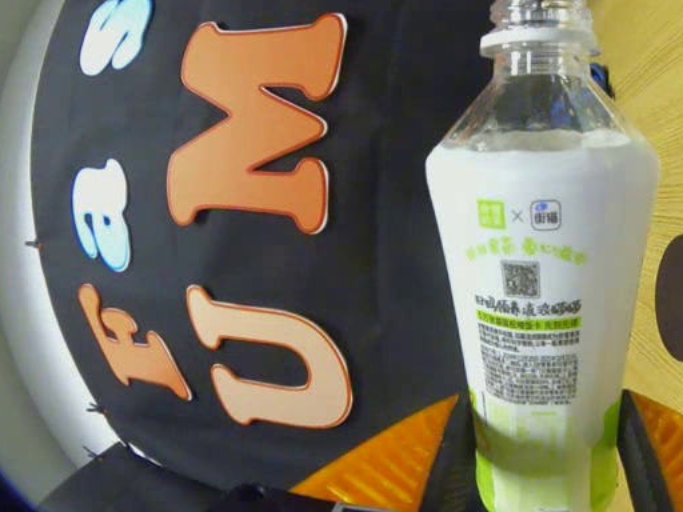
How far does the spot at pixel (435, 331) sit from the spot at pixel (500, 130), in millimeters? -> 588 mm
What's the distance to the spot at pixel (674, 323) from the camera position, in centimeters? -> 23.3 cm
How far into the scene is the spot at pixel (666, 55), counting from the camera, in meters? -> 0.237 m
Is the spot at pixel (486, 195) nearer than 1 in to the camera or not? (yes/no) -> no
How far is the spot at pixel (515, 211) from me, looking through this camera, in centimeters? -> 8.3 cm
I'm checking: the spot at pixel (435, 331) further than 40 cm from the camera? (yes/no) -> yes
